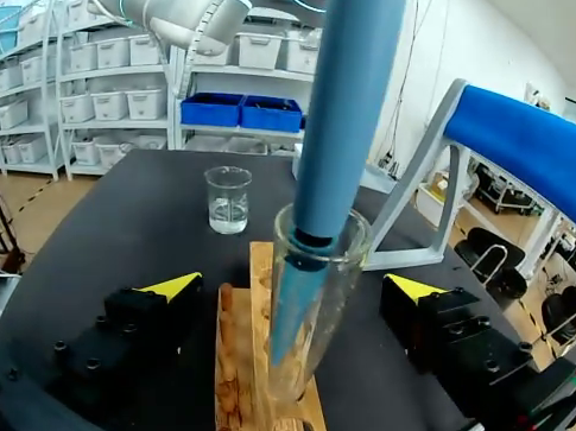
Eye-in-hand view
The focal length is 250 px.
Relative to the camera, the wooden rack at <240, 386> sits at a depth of 6.7 in.
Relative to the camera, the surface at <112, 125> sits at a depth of 58.9 in.
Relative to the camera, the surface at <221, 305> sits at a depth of 8.1 in.
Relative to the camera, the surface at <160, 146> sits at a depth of 67.3 in.
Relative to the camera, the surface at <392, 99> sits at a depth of 85.0 in.
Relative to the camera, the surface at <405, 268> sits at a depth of 13.4 in.
